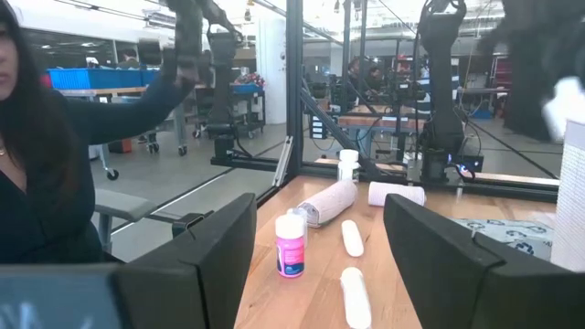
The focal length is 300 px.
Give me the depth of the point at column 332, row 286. 37.5 cm.
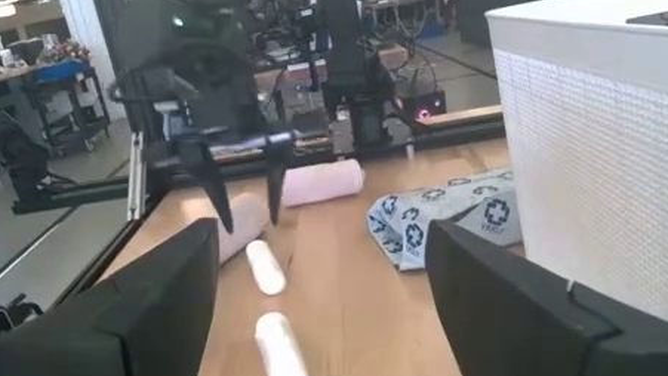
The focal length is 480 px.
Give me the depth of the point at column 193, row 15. 40.2 cm.
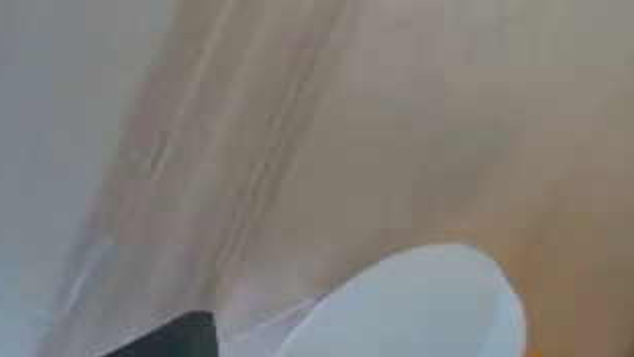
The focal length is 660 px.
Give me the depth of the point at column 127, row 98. 10.4 cm.
